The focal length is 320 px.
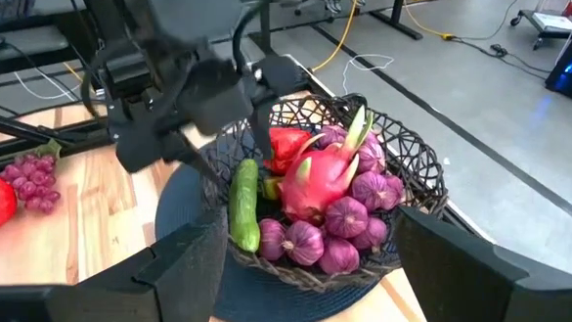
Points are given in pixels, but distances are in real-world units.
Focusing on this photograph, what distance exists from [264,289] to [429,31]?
3.302 meters

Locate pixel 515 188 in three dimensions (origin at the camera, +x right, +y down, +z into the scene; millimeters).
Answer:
(1196, 143, 1639)

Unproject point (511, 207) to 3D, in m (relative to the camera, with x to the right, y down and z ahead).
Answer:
(1.114, 0.227, 1.552)

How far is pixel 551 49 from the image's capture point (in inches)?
108.77

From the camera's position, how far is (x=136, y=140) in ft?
0.907

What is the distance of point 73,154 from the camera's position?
57.7 cm

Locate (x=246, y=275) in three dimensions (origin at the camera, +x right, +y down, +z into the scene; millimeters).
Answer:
(-50, 146, 404)

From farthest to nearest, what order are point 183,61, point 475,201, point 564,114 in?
point 564,114 > point 475,201 > point 183,61

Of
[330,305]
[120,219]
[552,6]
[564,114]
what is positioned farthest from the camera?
[552,6]

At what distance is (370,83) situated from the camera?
2373 mm

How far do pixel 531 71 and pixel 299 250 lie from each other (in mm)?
3024

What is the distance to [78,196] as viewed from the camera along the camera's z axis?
50.8 centimetres

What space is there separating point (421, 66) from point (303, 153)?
2.492 meters

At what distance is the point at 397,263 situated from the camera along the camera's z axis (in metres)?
0.309

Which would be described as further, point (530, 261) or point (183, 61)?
point (183, 61)

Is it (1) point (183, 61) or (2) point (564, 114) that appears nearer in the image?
(1) point (183, 61)

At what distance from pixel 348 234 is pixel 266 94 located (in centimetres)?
17.0

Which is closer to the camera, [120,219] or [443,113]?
[120,219]

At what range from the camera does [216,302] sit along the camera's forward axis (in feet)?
1.244

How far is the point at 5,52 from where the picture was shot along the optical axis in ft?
2.426

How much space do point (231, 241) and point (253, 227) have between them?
0.098ft

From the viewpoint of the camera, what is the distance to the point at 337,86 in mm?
2337

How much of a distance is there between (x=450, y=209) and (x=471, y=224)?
33 mm
